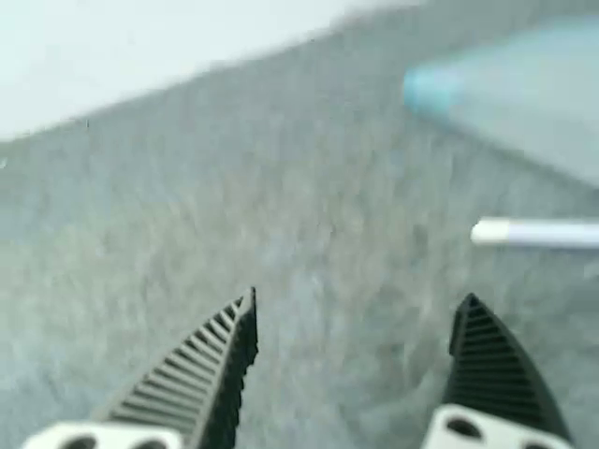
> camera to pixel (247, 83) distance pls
34.3 cm
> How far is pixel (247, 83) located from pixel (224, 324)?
27.4 cm
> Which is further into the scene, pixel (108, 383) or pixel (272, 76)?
pixel (272, 76)
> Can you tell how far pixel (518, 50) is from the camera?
28.2 cm
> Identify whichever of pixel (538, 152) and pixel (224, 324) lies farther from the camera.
pixel (538, 152)
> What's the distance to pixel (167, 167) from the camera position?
31.4 cm
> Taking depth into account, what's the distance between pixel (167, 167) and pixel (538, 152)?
24.3 cm
